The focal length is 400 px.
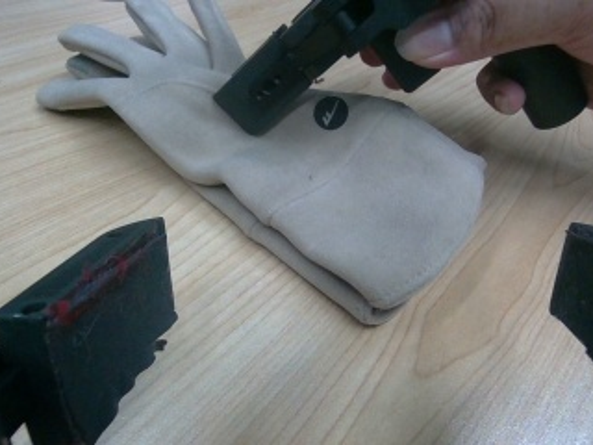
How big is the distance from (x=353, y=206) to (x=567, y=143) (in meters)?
0.149

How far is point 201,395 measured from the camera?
12.0 cm

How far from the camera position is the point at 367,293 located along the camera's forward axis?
0.443 feet

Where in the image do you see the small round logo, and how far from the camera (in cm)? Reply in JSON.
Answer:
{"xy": [330, 112], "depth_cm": 16.9}

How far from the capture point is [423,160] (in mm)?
154

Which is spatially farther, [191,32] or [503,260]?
[191,32]

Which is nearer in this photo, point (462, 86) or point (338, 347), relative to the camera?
point (338, 347)

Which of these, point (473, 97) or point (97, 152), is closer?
point (97, 152)

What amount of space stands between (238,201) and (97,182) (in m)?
0.067

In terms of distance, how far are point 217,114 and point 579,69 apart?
15.1 cm

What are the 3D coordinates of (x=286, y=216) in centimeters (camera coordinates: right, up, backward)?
(-0.4, 0.3, -15.5)

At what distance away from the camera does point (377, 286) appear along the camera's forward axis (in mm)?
134

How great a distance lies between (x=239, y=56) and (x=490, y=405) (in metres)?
0.184

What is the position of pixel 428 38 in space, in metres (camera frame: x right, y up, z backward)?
(0.043, 0.059, -0.126)

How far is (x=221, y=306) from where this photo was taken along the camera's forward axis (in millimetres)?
142

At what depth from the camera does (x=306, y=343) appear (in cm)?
13.2

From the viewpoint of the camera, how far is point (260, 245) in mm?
162

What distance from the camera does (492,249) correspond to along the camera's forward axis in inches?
6.30
